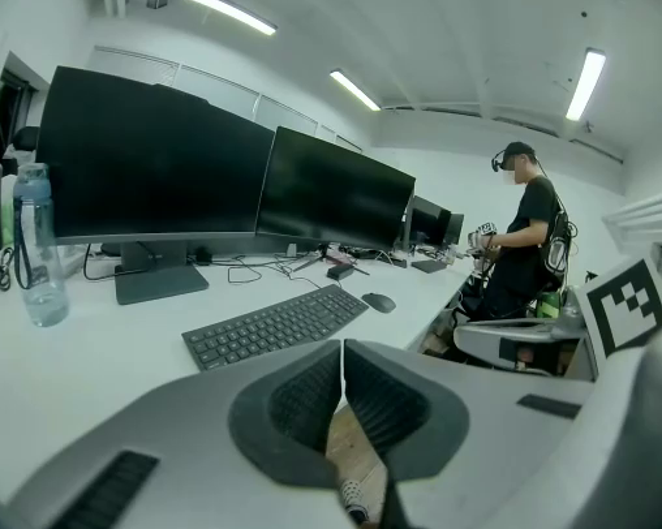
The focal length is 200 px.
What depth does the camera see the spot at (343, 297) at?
542 millimeters
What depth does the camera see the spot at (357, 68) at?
2557 millimeters
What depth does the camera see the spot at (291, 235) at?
695 millimeters
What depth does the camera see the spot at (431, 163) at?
3361 millimeters
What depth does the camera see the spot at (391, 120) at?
3695 millimeters
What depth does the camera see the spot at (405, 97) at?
2923 millimeters
